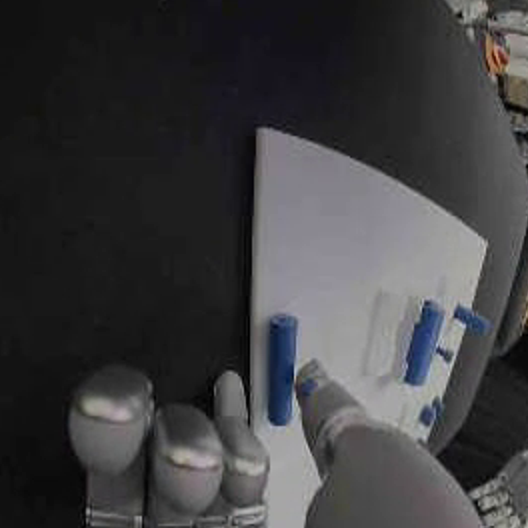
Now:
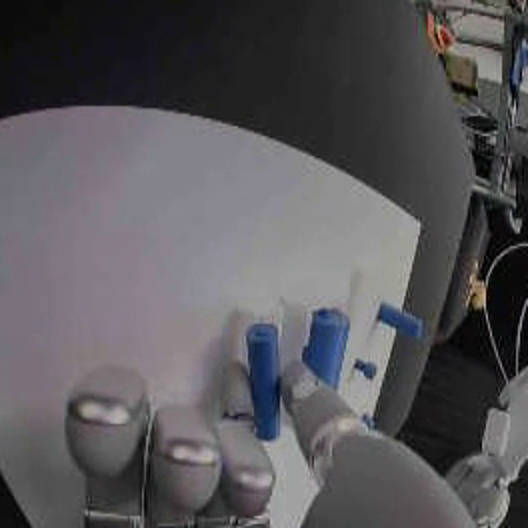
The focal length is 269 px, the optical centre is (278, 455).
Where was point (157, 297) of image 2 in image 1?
[346, 261]
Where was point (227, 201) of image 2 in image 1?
[383, 213]
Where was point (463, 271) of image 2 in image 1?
[522, 286]
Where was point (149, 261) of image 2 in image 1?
[347, 238]
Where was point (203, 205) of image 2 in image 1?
[373, 213]
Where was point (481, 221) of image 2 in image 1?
out of view
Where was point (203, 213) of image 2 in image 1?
[373, 218]
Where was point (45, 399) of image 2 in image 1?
[283, 298]
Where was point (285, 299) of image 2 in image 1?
[402, 283]
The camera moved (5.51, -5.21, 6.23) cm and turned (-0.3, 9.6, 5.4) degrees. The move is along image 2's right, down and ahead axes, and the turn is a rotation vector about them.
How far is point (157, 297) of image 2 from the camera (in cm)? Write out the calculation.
Match in image 1: (346, 261)
Lens distortion: too large to triangulate
Depth: about 9.1 cm
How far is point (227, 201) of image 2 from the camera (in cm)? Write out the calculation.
Match in image 1: (383, 213)
Lens distortion: too large to triangulate
Depth: about 9.2 cm
